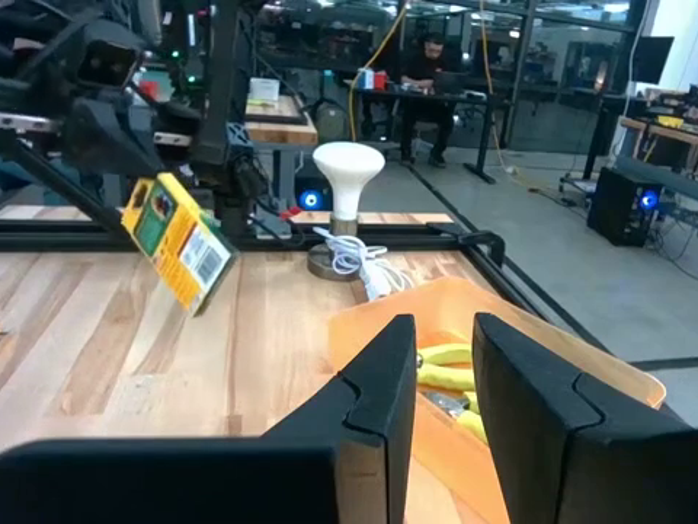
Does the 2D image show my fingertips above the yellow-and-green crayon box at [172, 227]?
No.
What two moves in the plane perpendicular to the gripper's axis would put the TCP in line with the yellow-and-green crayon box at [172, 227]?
Left 0.188 m, down 0.049 m.
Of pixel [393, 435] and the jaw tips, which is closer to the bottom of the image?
Pixel [393, 435].
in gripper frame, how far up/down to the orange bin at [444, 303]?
Down 0.188 m.
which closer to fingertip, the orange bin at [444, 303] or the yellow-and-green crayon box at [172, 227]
The yellow-and-green crayon box.
